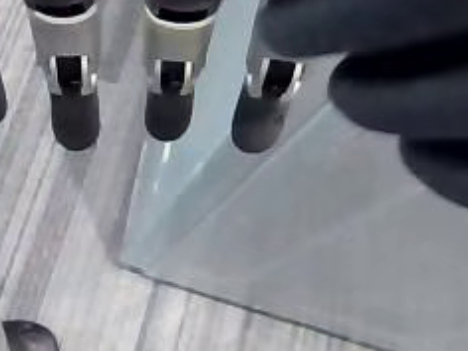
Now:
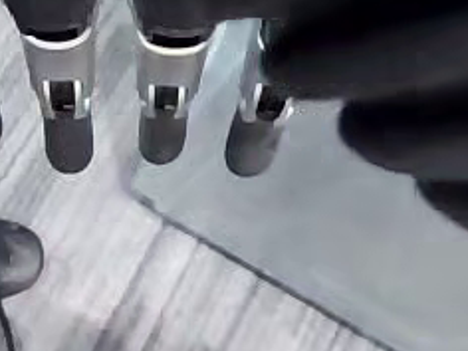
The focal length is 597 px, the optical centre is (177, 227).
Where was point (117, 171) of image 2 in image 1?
[105, 248]
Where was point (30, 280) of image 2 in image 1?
out of view
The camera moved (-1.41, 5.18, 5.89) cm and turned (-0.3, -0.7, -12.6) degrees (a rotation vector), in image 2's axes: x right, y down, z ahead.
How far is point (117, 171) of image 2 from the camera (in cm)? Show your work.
Match in image 1: (105, 248)
Lens distortion: small
Corrected for the turn = (105, 248) rotated by (0.3, 0.7, 12.6) degrees = (110, 229)
Shift in y = 229 - 171 = 58 px
Pixels from centre = 229 - 227 = 2 px
Depth = (focal length · move down - pixels from centre · move ahead) / shift = (597 · 5.18 - 2 · 5.89) / 58 = (3092.46 - 11.78) / 58 = 3080.68 / 58 = 53.1 cm
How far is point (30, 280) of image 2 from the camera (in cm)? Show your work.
Match in image 1: out of view, so can't triangulate
Depth ≈ 50.1 cm
